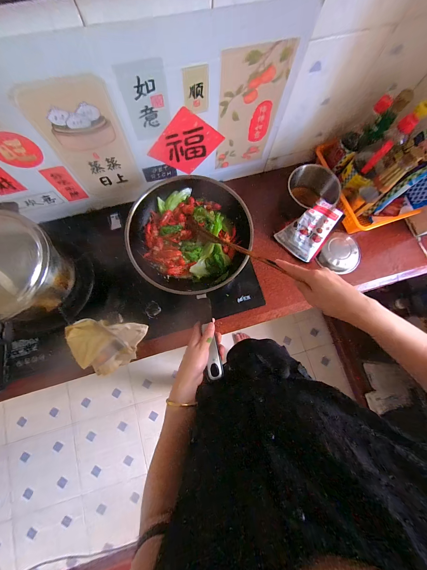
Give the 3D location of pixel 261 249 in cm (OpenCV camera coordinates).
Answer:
(15.5, -11.4, 70.5)

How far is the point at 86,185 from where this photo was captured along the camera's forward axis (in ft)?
1.966

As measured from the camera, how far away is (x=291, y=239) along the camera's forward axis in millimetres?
670

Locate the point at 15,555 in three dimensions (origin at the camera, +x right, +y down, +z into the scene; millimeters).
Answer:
(-1023, 1397, 1119)

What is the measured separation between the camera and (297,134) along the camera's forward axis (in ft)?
2.108

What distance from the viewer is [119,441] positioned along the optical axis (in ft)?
4.115

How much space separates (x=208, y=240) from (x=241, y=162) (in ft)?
1.019

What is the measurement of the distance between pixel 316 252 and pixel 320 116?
376mm

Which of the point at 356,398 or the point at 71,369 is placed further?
the point at 356,398

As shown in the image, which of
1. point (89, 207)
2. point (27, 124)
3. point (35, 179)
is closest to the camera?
point (27, 124)

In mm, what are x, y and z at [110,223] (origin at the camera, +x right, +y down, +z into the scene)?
(-329, -197, 693)

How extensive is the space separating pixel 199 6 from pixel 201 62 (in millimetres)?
70

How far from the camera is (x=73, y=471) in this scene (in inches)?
48.24

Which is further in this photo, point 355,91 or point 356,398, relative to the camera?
point 356,398

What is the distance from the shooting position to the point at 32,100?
398mm

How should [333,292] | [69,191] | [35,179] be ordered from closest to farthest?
1. [333,292]
2. [35,179]
3. [69,191]

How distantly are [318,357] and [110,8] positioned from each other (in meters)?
1.635

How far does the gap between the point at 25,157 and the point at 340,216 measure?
79.5cm

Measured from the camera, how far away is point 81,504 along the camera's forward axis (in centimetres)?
119.0

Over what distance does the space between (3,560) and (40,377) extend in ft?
4.494

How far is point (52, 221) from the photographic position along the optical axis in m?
0.659

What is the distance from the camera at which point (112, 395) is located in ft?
4.315

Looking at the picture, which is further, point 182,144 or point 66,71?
point 182,144
